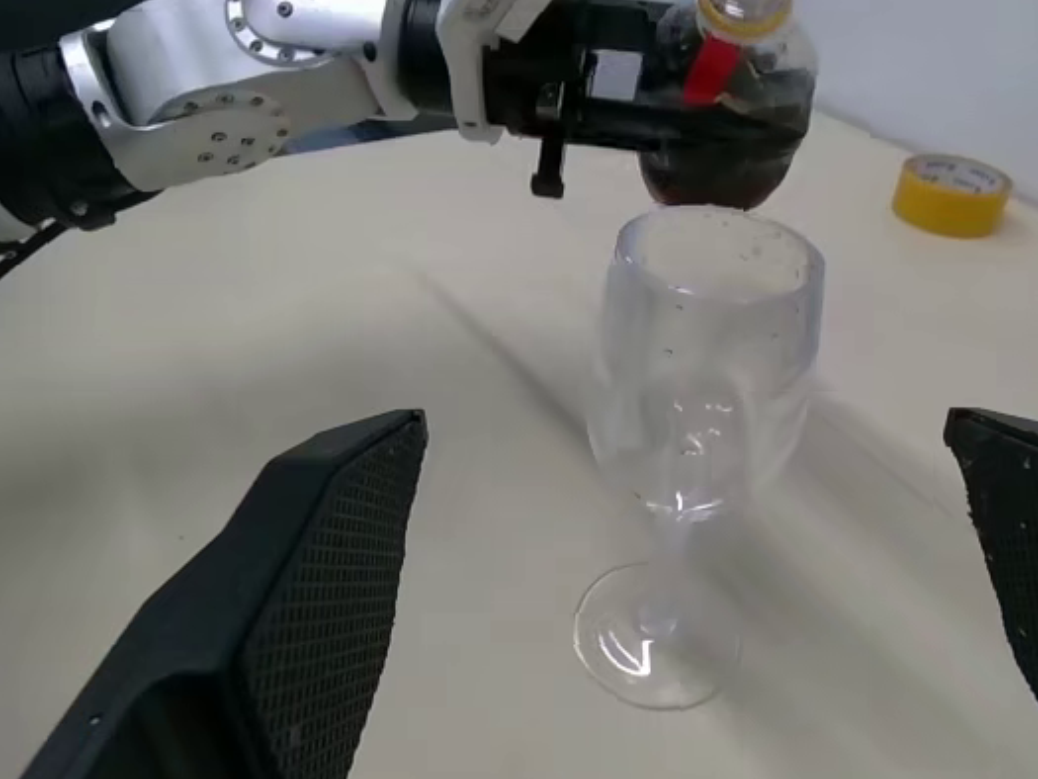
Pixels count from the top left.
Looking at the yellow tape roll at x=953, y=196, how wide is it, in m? ~0.081 metres.
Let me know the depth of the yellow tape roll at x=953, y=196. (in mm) ~603 millimetres.
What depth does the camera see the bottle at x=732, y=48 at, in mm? ~271 millimetres.
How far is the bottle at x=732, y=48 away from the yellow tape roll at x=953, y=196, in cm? ~40.2 centimetres.
